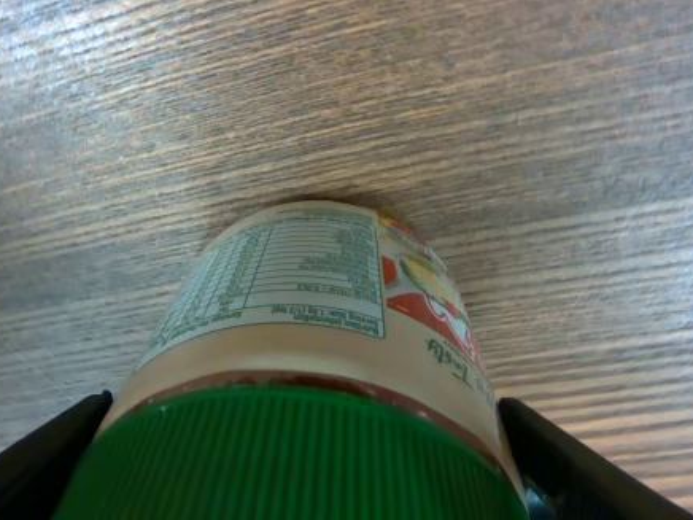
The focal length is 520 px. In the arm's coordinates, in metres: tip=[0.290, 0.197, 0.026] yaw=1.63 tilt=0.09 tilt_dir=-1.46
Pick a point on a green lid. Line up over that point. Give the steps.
Green lid: pixel (242, 454)
Where the gripper would land: (316, 309)
Gap right in the picture ≈ -0.003 m
Gap up in the picture ≈ 0.027 m (measured in the arm's xy plane; from this camera angle, the point appears below the landing spot)
Picture right, in the arm's axes = (cos(yaw), sin(yaw)) = (cos(1.63), sin(1.63)) = (-0.059, 0.998)
Picture up, in the arm's axes = (-sin(yaw), cos(yaw)) = (-0.998, -0.059)
Move = gap right × picture right + gap up × picture up = -0.003 × (-0.059, 0.998) + 0.027 × (-0.998, -0.059) = (-0.027, -0.005) m
Target = tip + move = (0.290, 0.197) + (-0.027, -0.005) = (0.263, 0.192) m
Distance to move = √((-0.027)² + (-0.005)²) = 0.027 m
Already lined up (within 0.02 m)? 0.027 ≥ 0.02, so no
